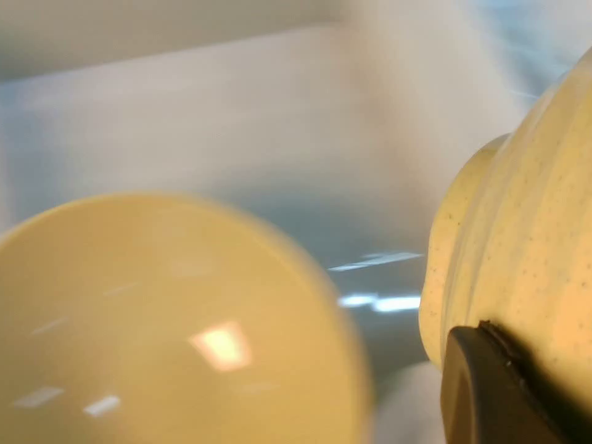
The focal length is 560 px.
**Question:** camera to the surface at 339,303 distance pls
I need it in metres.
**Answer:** 0.445 metres

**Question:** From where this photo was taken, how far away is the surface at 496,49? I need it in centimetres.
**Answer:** 48.1 centimetres

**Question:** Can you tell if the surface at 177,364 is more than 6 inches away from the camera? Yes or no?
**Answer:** yes

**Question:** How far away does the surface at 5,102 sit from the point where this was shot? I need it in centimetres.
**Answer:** 48.7 centimetres

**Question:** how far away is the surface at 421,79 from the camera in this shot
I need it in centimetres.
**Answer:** 39.5 centimetres

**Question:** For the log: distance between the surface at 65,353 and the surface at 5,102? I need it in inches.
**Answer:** 10.5 inches

